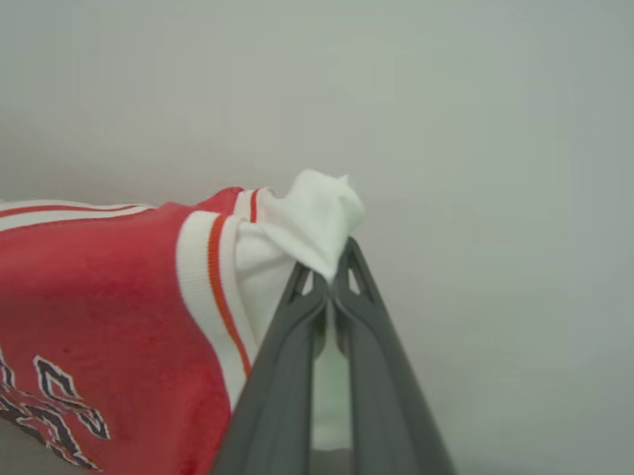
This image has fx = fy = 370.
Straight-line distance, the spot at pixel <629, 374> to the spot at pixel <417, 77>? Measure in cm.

The distance is about 31.2 cm.

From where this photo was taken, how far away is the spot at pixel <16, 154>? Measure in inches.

It's 11.9 in away.

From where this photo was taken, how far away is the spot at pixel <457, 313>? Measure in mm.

The spot at pixel <457, 313> sits about 303 mm away.

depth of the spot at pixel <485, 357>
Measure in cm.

It's roughly 32.3 cm from the lens.

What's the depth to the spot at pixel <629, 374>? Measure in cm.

Estimated at 30.5 cm.

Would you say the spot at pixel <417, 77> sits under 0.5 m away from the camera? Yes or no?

yes

